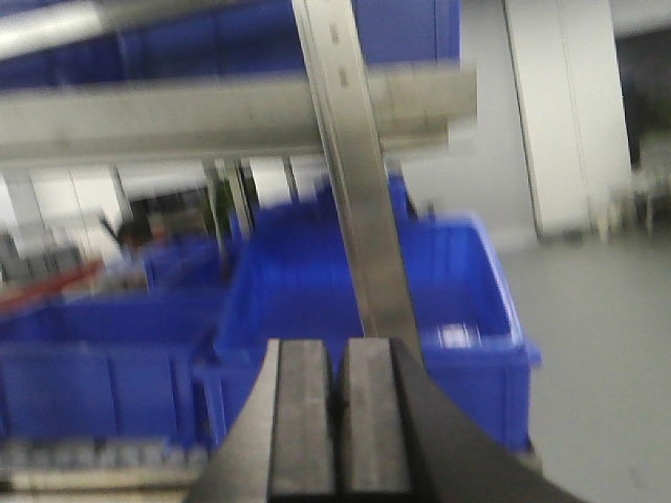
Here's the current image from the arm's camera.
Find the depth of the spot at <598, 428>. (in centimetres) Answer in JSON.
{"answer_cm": 198.9}
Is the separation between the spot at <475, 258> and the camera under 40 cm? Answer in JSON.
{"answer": false}
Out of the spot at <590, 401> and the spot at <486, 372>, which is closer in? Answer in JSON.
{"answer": "spot at <486, 372>"}
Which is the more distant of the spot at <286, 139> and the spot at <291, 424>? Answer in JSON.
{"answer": "spot at <286, 139>"}
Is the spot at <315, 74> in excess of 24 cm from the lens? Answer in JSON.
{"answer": true}
